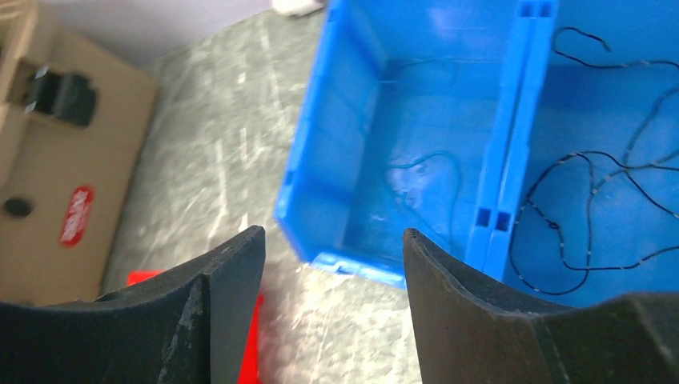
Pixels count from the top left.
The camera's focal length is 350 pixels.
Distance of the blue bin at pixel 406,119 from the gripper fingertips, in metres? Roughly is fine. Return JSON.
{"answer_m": 0.23}
